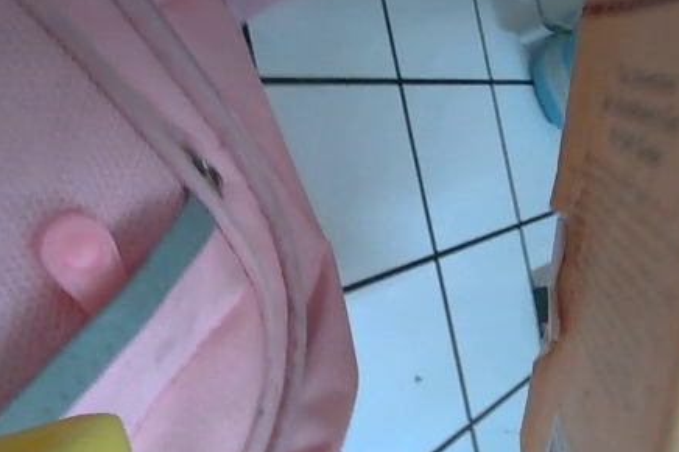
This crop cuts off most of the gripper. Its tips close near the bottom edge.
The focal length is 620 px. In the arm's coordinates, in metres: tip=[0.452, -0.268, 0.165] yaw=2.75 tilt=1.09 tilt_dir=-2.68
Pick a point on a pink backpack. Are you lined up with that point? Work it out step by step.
Pink backpack: at (128, 259)
Where the gripper would land if it went straight down: (139, 422)
Error right in the picture ≈ -0.011 m
Error up in the picture ≈ 0.037 m
Picture right, in the arm's axes = (cos(yaw), sin(yaw)) = (cos(2.75), sin(2.75)) = (-0.924, 0.382)
Picture up, in the arm's axes = (-sin(yaw), cos(yaw)) = (-0.382, -0.924)
Move = error right · picture right + error up · picture up = -0.011 · (-0.924, 0.382) + 0.037 · (-0.382, -0.924) = (-0.004, -0.038) m
Target = tip + move = (0.452, -0.268) + (-0.004, -0.038) = (0.448, -0.306) m
Length of the move = √((-0.004)² + (-0.038)²) = 0.038 m
Lined up (within 0.02 m)? 0.038 ≥ 0.02, so no
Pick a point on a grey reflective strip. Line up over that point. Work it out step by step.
Grey reflective strip: at (83, 360)
Where the gripper would land if it went straight down: (139, 422)
Error right in the picture ≈ -0.020 m
Error up in the picture ≈ 0.014 m
Picture right, in the arm's axes = (cos(yaw), sin(yaw)) = (cos(2.75), sin(2.75)) = (-0.924, 0.382)
Picture up, in the arm's axes = (-sin(yaw), cos(yaw)) = (-0.382, -0.924)
Move = error right · picture right + error up · picture up = -0.020 · (-0.924, 0.382) + 0.014 · (-0.382, -0.924) = (0.013, -0.021) m
Target = tip + move = (0.452, -0.268) + (0.013, -0.021) = (0.465, -0.289) m
Length of the move = √(0.013² + (-0.021)²) = 0.025 m
Already lined up (within 0.02 m)? 0.025 ≥ 0.02, so no
